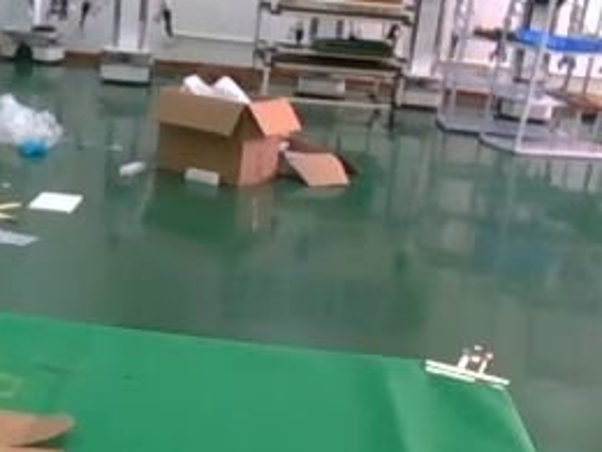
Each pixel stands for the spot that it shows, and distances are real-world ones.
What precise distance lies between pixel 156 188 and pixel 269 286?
1.269 m

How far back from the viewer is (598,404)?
275.4 centimetres

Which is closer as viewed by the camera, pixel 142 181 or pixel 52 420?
pixel 52 420

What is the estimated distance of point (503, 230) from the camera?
4.294 m

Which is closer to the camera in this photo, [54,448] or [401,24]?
[54,448]

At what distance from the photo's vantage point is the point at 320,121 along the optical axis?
6.309 meters

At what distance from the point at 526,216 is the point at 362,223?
88.0 centimetres

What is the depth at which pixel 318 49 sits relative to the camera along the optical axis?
6.579m

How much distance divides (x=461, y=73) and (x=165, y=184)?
119.76 inches

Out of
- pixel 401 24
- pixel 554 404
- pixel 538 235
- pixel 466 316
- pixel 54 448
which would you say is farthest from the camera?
pixel 401 24

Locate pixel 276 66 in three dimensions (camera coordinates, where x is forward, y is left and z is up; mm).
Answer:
(6631, 189, 1141)

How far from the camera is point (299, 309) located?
313.9 centimetres

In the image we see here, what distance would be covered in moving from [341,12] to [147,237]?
3.383m

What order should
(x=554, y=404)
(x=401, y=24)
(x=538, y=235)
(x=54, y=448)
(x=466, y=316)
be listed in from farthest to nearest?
(x=401, y=24) → (x=538, y=235) → (x=466, y=316) → (x=554, y=404) → (x=54, y=448)

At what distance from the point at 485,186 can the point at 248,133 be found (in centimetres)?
140.1

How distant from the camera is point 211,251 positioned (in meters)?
3.588

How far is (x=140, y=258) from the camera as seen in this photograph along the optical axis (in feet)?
11.236

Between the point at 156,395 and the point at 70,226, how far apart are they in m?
3.058

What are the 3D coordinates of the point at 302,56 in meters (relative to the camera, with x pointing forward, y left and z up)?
(6.576, 0.007, 1.192)

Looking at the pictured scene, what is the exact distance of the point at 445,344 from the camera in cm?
299.6

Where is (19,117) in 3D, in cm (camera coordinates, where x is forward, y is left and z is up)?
(496.6, 156.7, 60.7)

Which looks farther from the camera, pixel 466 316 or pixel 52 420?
pixel 466 316

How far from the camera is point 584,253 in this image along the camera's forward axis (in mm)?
4157
